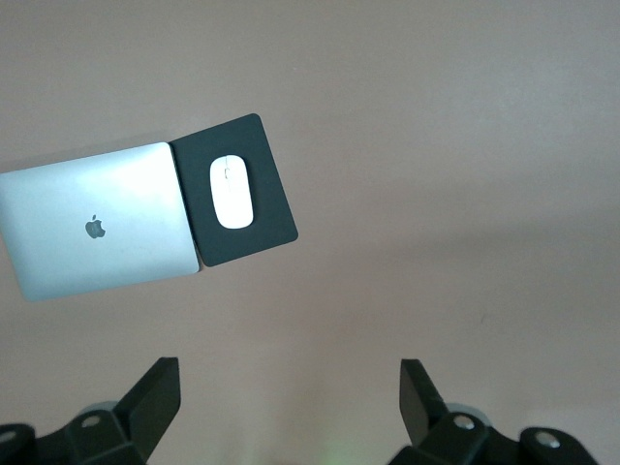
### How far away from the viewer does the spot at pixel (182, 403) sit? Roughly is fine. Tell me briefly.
The spot at pixel (182, 403) sits 0.66 metres from the camera.

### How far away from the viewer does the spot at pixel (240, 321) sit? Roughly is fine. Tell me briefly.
The spot at pixel (240, 321) sits 0.63 metres from the camera.

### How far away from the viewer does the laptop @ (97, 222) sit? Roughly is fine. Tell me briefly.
The laptop @ (97, 222) sits 0.59 metres from the camera.

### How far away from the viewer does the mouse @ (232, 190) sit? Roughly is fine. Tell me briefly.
The mouse @ (232, 190) sits 0.57 metres from the camera.

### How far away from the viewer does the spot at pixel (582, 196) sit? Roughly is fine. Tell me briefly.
The spot at pixel (582, 196) sits 0.59 metres from the camera.

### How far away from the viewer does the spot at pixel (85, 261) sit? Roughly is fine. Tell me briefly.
The spot at pixel (85, 261) sits 0.60 metres from the camera.

